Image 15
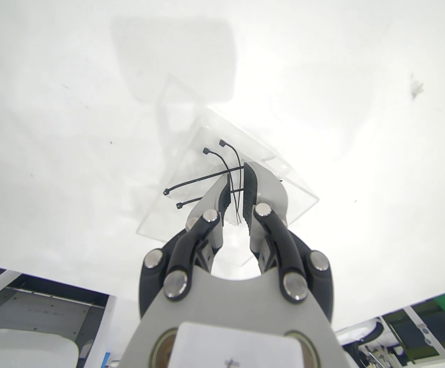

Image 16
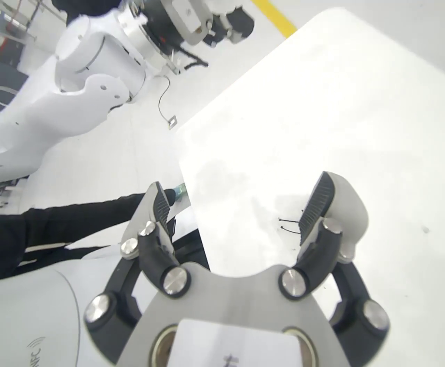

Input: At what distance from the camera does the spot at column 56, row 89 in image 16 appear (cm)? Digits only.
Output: 22.3
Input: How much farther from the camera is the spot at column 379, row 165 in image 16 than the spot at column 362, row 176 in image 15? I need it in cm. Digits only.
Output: 14.3
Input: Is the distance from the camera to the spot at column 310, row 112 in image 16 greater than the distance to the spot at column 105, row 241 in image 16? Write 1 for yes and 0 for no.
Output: 0
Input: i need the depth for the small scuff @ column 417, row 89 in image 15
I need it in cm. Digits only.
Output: 9.6
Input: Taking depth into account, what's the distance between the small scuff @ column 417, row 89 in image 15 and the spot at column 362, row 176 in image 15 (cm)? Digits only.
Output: 7.6
